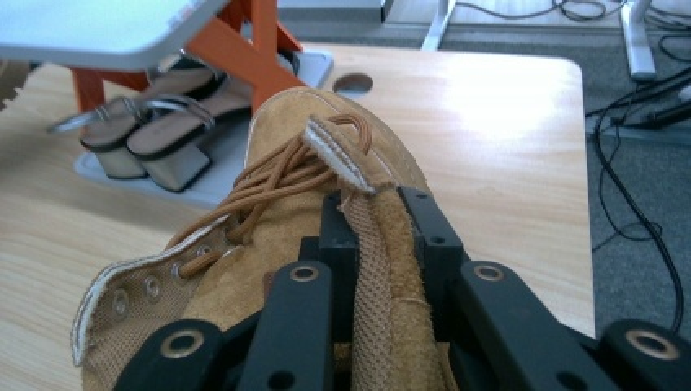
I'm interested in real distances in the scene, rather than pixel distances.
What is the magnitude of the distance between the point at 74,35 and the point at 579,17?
1.85 metres

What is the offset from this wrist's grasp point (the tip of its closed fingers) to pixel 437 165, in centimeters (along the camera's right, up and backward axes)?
(8.1, 3.5, -23.0)

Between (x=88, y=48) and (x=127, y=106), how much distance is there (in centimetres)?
13.7

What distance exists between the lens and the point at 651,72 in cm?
120.3

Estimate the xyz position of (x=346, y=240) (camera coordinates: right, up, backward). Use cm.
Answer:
(0.0, -1.1, -8.3)

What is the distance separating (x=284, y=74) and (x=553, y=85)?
29.0cm

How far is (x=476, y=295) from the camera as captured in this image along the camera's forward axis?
6.8 centimetres

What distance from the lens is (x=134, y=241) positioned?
340mm

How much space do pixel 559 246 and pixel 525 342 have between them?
0.26 meters

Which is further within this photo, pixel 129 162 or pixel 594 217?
pixel 594 217

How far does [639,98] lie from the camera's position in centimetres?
116.8

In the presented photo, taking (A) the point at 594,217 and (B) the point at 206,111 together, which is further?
(A) the point at 594,217

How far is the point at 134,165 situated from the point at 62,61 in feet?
0.48

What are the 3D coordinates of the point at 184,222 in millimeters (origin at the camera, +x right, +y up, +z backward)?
(-156, -27, -345)

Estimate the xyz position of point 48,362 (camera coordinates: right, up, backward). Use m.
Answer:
(-0.236, -0.134, -0.281)

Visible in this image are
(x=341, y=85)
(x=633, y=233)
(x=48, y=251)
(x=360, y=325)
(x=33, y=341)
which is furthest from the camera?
(x=633, y=233)

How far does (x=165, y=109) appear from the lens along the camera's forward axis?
359 millimetres

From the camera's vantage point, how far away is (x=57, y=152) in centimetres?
44.3

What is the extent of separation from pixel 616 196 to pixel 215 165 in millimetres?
1107

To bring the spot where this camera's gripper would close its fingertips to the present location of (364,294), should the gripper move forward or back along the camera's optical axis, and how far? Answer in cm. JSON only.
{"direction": "back", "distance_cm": 3.4}

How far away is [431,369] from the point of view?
70 millimetres

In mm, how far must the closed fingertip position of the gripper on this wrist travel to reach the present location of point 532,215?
236

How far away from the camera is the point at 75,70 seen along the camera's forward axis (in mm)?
389

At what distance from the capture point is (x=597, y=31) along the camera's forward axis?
142.7 centimetres

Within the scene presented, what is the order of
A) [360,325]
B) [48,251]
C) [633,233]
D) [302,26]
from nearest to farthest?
[360,325] → [48,251] → [633,233] → [302,26]

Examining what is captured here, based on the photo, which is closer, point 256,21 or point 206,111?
point 256,21

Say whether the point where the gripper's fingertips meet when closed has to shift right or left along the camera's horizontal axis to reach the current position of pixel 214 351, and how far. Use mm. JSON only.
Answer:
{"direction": "left", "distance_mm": 30}
